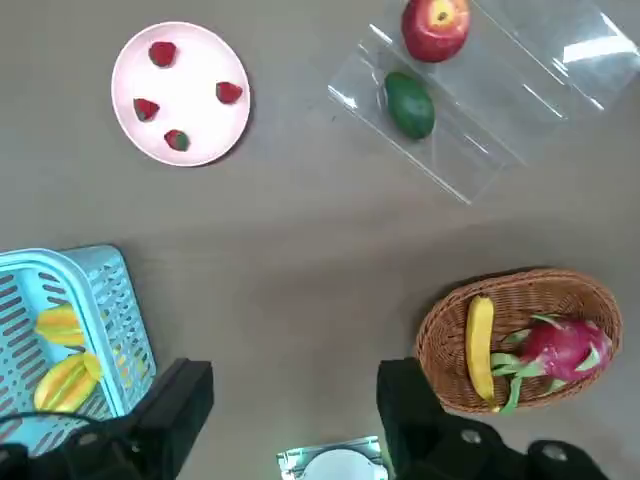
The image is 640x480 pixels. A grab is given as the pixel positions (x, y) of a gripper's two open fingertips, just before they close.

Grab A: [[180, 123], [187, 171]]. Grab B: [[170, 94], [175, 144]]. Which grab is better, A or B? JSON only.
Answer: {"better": "A", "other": "too_narrow"}

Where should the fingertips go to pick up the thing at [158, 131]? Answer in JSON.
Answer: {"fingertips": [[189, 82], [206, 23]]}

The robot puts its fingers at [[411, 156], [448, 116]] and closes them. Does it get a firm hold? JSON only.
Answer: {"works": false, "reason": "slips"}

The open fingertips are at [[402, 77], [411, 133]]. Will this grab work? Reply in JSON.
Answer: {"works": false, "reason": "too_narrow"}

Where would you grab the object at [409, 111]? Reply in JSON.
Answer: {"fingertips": [[384, 122], [429, 88]]}

